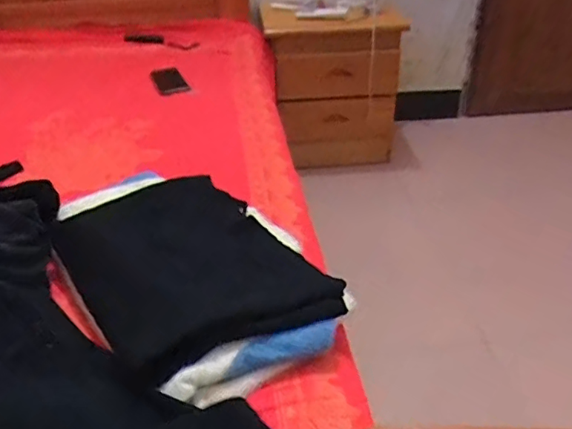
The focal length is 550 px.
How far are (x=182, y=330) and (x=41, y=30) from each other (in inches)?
57.33

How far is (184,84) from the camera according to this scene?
1399mm

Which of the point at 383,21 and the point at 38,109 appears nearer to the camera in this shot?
the point at 38,109

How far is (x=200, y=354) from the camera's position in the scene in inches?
23.03

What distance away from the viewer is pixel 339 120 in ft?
5.77

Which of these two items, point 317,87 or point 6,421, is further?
point 317,87

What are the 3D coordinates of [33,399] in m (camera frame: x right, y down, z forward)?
(-0.253, 0.186, 0.550)

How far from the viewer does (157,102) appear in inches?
51.72

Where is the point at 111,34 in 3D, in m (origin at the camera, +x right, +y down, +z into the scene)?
(-0.556, -0.574, 1.746)

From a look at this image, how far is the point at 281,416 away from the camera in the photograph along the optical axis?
1.837 ft

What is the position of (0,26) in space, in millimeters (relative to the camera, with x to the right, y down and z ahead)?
(-865, -569, 1658)

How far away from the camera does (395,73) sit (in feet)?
5.81

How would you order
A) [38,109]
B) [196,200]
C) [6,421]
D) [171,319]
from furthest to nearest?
[38,109] > [196,200] > [171,319] > [6,421]

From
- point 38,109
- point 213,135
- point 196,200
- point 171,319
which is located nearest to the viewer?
point 171,319

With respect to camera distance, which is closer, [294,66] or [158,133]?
[158,133]

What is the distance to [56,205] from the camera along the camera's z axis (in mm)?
780

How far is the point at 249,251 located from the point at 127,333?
180 mm

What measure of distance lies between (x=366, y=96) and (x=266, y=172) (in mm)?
786

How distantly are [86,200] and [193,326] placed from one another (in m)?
0.34

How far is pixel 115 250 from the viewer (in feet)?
2.37

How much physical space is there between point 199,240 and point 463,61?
5.817 ft

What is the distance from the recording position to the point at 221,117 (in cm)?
120.6

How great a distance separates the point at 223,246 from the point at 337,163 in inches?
48.72
